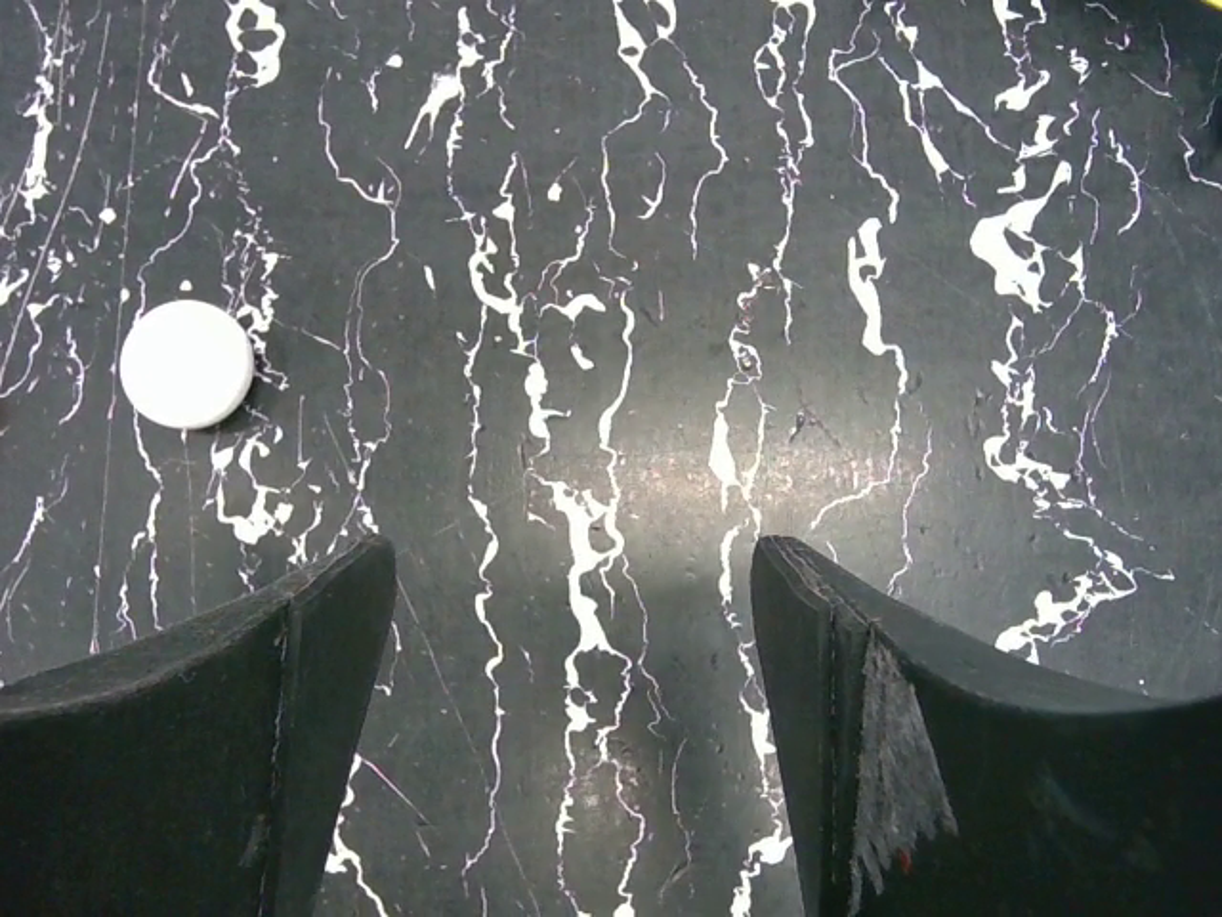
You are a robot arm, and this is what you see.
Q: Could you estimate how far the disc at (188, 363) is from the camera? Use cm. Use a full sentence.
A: From the viewpoint of this photo, the disc at (188, 363) is 28.4cm away.
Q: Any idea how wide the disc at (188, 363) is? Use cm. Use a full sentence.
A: Width-wise, the disc at (188, 363) comes in at 4.8cm.
